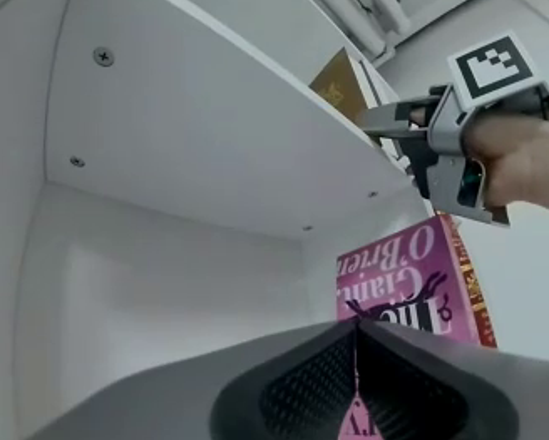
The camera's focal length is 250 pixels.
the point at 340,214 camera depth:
0.369 m
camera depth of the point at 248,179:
0.275 m
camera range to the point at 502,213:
0.163 m
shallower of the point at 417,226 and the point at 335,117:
The point at 335,117
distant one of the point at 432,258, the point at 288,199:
The point at 288,199
